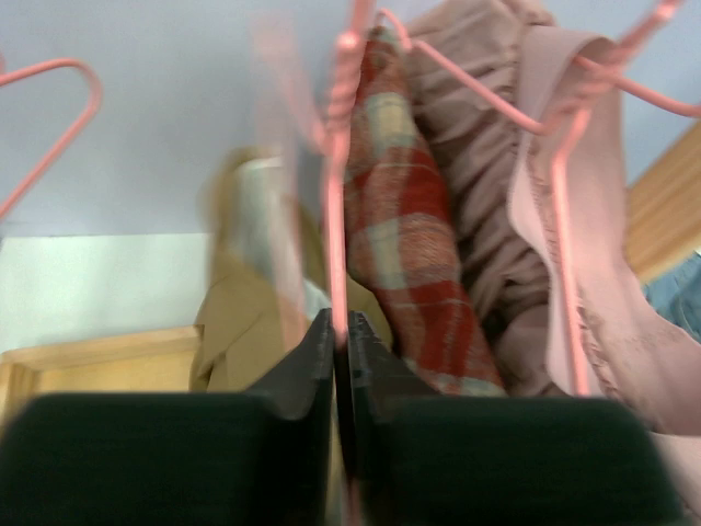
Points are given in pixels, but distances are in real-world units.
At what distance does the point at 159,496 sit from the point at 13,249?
2.441 ft

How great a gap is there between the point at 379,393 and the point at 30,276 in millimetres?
681

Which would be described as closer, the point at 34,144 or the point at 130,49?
the point at 130,49

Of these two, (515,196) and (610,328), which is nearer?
(515,196)

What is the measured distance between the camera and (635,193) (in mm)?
238

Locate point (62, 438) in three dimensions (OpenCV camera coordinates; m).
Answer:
(-0.022, 0.013, 0.032)

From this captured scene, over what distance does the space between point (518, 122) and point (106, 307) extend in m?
0.57

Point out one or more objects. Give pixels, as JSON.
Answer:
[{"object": "blurred tan skirt", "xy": [236, 318]}, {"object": "pink hanger wire", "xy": [335, 208]}]

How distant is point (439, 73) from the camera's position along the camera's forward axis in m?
0.28

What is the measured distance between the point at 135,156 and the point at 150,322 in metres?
0.22

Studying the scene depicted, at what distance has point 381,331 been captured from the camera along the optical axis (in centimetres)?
29.4

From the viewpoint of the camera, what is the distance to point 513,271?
0.23 m

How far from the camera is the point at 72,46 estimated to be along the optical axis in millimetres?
360

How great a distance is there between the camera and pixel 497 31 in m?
0.23

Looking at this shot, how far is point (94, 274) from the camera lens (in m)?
0.60

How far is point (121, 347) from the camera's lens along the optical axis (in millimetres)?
514

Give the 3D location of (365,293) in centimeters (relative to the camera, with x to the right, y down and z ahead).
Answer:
(1.0, 1.9, 31.9)

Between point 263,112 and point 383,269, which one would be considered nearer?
point 383,269
